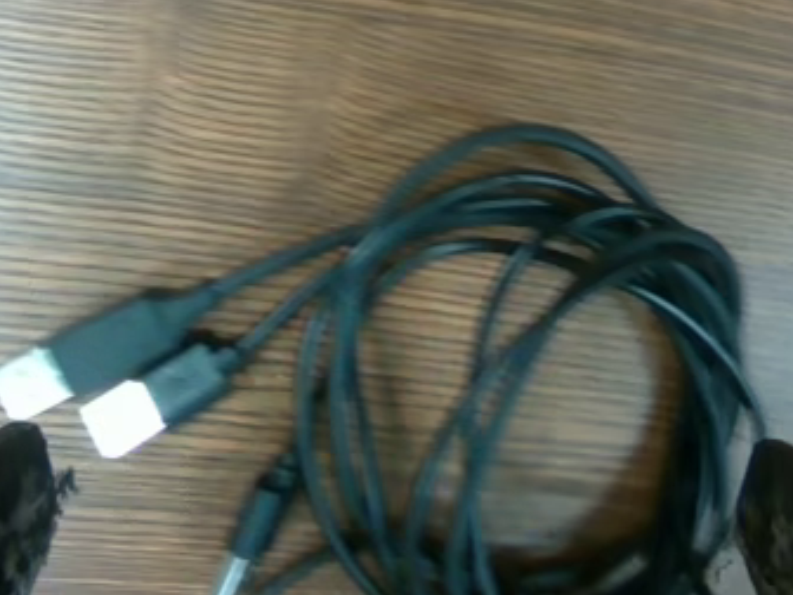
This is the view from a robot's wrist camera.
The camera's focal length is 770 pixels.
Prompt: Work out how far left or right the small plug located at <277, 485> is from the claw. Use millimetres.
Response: left: 29

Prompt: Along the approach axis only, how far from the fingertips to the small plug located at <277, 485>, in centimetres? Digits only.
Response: 5.6

